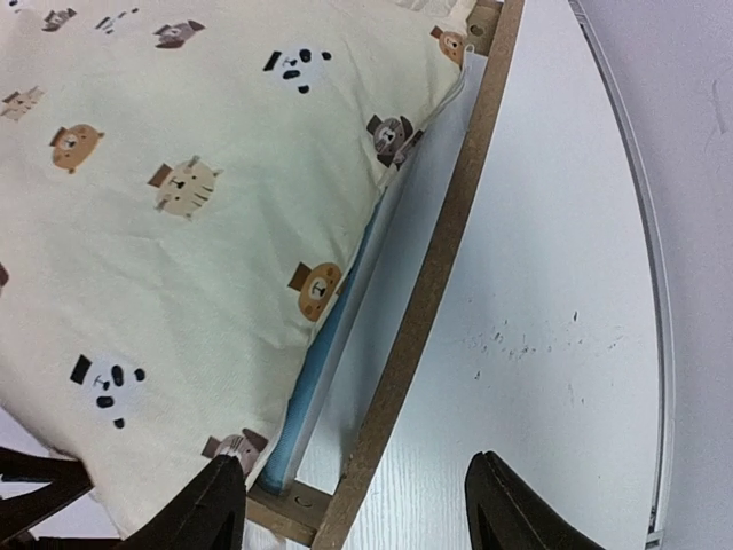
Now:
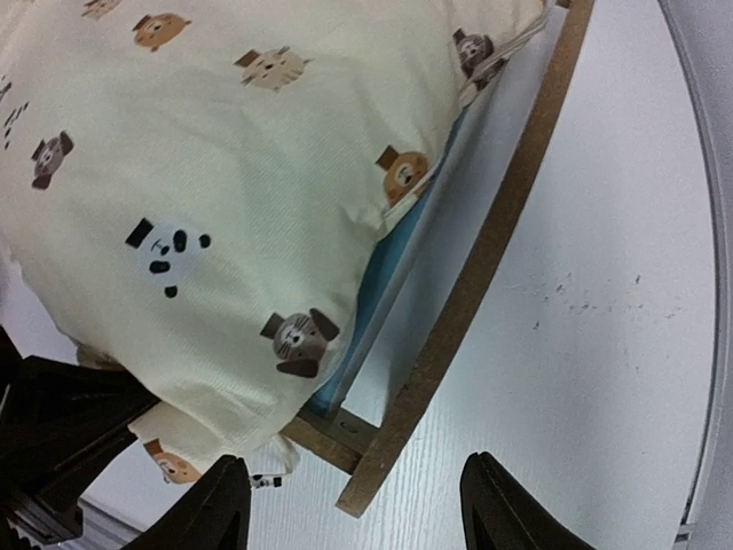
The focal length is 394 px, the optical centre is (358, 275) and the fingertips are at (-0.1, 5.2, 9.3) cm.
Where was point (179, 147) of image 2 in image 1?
[106, 286]
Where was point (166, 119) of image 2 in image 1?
[90, 255]
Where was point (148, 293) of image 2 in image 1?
[99, 427]
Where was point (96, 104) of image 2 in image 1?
[24, 234]
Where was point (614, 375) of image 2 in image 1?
[560, 410]
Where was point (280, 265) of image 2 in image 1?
[210, 393]
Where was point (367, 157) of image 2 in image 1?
[279, 282]
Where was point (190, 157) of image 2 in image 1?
[117, 296]
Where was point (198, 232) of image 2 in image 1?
[133, 366]
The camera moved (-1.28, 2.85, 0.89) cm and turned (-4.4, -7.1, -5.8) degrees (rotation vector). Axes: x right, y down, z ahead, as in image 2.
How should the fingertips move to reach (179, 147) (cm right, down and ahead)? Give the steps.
In image 1: (106, 286)
Lens distortion: too large to triangulate
Depth ≈ 13.3 cm
Right of the camera ≈ -6.8 cm
Down from the camera ≈ -4.8 cm
From the fingertips = (right, down, depth) − fingertips = (-6.8, -4.8, 13.3) − (-0.1, 5.2, 9.3) = (-6.7, -10.0, 4.0) cm
Would closing now pinch that exact spot? no
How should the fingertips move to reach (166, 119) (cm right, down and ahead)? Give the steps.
In image 1: (90, 255)
Lens distortion: too large to triangulate
Depth ≈ 13.4 cm
Right of the camera ≈ -7.6 cm
Down from the camera ≈ -6.1 cm
From the fingertips = (right, down, depth) − fingertips = (-7.6, -6.1, 13.4) − (-0.1, 5.2, 9.3) = (-7.5, -11.3, 4.1) cm
Would closing now pinch that exact spot? no
